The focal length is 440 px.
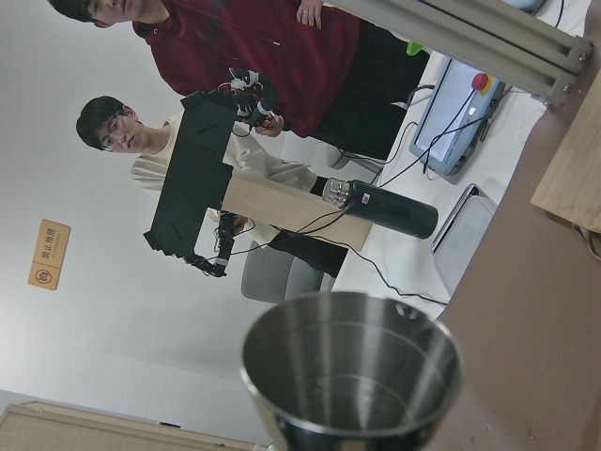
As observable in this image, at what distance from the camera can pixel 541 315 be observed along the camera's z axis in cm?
41.8

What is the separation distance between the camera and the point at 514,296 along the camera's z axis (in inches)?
18.11

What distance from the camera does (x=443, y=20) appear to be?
0.42 meters

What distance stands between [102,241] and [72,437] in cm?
100.7

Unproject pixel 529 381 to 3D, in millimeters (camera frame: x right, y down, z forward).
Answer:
(214, 143, 409)

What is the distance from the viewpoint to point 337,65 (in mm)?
1349

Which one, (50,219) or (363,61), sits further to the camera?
(50,219)

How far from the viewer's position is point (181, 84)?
1.46 m

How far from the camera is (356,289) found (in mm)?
1139

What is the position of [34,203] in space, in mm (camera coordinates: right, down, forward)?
(-1406, -130, 2297)

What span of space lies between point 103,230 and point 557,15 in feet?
7.46

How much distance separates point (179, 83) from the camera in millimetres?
1455

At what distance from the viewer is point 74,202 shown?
2.32 metres

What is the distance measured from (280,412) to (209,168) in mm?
894

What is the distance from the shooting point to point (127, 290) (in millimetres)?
2483

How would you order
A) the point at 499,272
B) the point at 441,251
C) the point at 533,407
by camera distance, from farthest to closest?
1. the point at 441,251
2. the point at 499,272
3. the point at 533,407

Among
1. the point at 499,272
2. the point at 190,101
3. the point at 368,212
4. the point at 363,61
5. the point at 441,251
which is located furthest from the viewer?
the point at 363,61

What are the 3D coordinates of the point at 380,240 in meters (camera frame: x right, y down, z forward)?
(0.198, 0.030, 1.084)

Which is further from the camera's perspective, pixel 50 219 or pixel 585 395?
pixel 50 219

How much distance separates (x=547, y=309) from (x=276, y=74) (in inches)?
44.79

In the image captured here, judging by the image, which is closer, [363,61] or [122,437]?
[363,61]

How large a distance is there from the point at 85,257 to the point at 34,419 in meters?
0.88

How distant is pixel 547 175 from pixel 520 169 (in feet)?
0.21
